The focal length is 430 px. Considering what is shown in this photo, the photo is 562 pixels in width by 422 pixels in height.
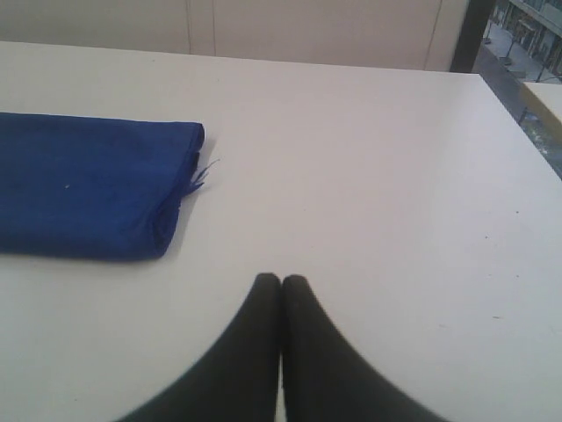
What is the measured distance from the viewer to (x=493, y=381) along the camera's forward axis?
268 mm

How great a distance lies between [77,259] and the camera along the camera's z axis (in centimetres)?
33.7

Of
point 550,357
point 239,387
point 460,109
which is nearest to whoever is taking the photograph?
point 239,387

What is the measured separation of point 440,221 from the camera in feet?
1.282

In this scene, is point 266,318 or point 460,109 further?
point 460,109

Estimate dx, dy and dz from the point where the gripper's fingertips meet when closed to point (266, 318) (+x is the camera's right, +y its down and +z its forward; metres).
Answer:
(-0.002, -0.006, -0.030)

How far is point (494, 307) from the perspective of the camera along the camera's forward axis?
0.316m

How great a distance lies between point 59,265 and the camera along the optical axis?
33.1 cm

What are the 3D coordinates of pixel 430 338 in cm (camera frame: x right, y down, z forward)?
(10.1, 9.7, 29.2)

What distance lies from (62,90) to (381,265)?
18.88 inches

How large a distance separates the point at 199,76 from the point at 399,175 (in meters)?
0.344

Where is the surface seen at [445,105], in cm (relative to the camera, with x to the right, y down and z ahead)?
(22.5, -11.8, 59.2)

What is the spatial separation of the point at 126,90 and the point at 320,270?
0.403 meters

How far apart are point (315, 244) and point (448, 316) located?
112 millimetres

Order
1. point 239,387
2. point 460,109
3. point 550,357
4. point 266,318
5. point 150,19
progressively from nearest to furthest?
point 239,387 < point 266,318 < point 550,357 < point 460,109 < point 150,19

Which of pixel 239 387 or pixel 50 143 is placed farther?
pixel 50 143

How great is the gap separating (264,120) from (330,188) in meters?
0.155

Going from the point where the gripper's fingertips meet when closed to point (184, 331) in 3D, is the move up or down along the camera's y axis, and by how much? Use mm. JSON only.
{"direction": "down", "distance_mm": 60}

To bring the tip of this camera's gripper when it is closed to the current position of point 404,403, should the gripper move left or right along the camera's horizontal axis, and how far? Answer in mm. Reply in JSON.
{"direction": "right", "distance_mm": 19}

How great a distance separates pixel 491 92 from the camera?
2.086 ft

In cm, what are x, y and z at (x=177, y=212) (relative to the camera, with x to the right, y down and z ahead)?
(-8.9, 1.7, 37.7)

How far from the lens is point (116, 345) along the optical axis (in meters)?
0.278

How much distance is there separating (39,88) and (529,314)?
0.612 meters

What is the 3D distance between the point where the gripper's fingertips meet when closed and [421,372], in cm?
19.3

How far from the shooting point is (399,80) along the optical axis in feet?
2.175

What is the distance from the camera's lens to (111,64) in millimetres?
664

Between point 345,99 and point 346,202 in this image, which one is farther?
point 345,99
